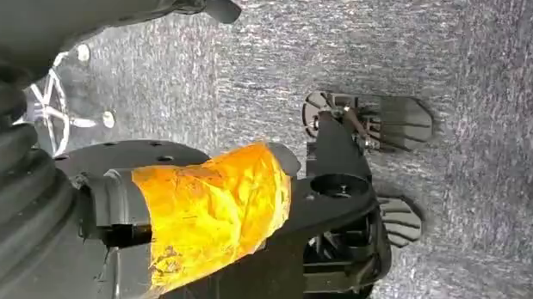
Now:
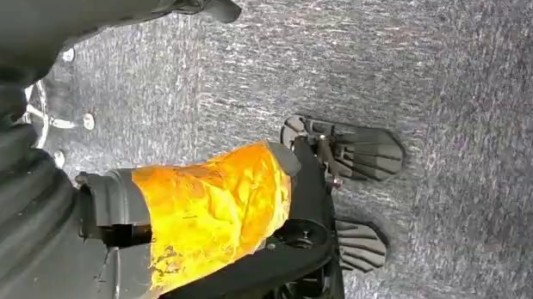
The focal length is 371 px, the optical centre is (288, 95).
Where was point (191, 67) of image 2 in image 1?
[206, 54]
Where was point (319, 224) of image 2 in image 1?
[358, 178]
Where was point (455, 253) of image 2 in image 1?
[495, 221]
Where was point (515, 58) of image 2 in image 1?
out of view
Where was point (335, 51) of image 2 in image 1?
[353, 21]
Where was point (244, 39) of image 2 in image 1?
[258, 20]
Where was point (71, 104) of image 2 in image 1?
[90, 103]
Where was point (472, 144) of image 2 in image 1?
[505, 104]
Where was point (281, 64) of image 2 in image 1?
[298, 41]
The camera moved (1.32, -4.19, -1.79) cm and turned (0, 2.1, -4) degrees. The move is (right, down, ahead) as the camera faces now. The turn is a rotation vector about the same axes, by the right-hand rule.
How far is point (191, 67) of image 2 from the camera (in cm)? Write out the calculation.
In image 1: (206, 54)
Lens distortion: small
With the camera's turn undone = (206, 54) rotated by (0, -2.1, 4) degrees = (195, 47)
Parallax in y = 47 - 67 = -20 px
Pixels from centre = 47 - 95 = -48 px
Depth = (focal length * move down - pixels from centre * move ahead) / parallax = (371 * (-4.19) - (-48) * (-1.79)) / (-20) = (-1554.49 - 85.92) / (-20) = -1640.41 / (-20) = 82.0 cm
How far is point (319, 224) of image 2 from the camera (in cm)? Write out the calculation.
In image 1: (358, 178)
Lens distortion: small
With the camera's turn undone = (358, 178) rotated by (0, -2.1, 4) degrees = (338, 182)
Parallax in y = 182 - 224 = -42 px
Pixels from centre = 182 - 95 = 87 px
Depth = (focal length * move down - pixels from centre * move ahead) / parallax = (371 * (-4.19) - 87 * (-1.79)) / (-42) = (-1554.49 - (-155.73)) / (-42) = -1398.76 / (-42) = 33.3 cm
